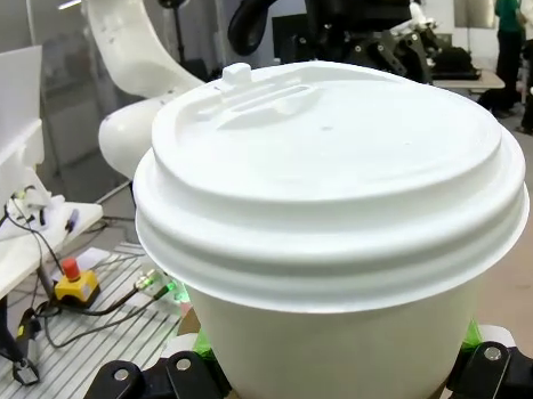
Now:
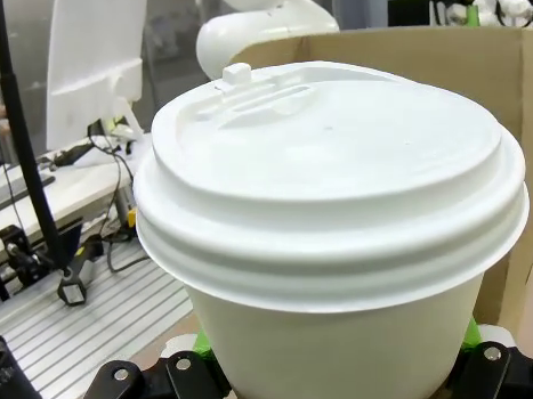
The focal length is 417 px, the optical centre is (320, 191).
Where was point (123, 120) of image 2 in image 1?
[31, 185]
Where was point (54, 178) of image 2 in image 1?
out of view
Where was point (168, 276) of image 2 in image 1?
[104, 346]
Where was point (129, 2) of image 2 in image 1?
[26, 68]
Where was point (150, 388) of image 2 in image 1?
on the gripper
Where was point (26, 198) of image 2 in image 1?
out of view
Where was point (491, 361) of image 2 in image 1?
on the gripper
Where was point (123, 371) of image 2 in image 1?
on the gripper
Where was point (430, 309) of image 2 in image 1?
on the gripper
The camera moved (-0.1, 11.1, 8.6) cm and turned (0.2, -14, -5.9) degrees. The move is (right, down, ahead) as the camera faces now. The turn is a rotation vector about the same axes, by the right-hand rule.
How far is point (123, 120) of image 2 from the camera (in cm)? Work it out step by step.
In image 1: (31, 185)
Lens distortion: too large to triangulate
Depth by eye: about 104.1 cm
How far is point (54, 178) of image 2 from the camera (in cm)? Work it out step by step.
In image 1: out of view, so can't triangulate
Depth by eye: about 82.1 cm
